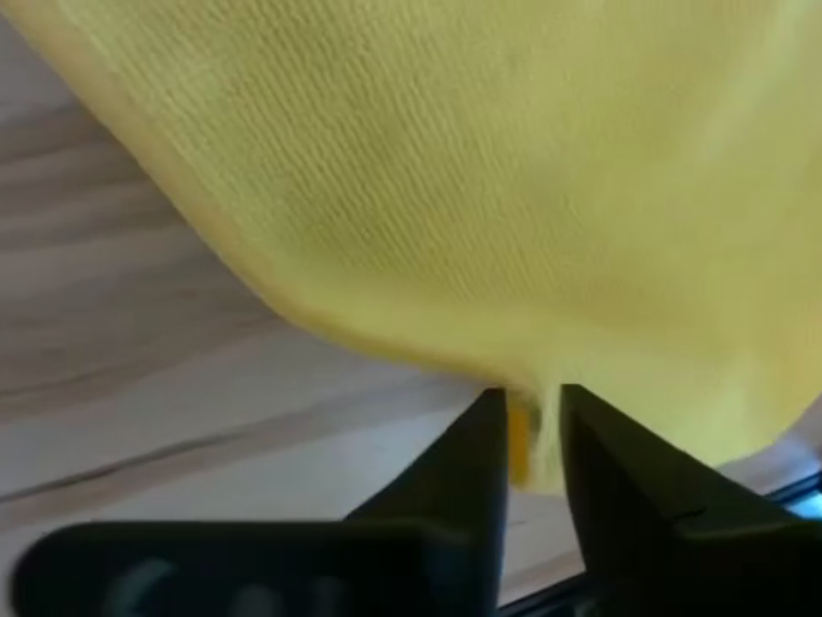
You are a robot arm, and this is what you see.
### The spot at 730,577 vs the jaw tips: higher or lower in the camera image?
lower

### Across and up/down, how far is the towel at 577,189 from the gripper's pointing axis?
right by 1.3 cm, up by 3.9 cm

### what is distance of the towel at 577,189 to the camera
12.8 cm

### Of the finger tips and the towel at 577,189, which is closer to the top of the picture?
the towel at 577,189

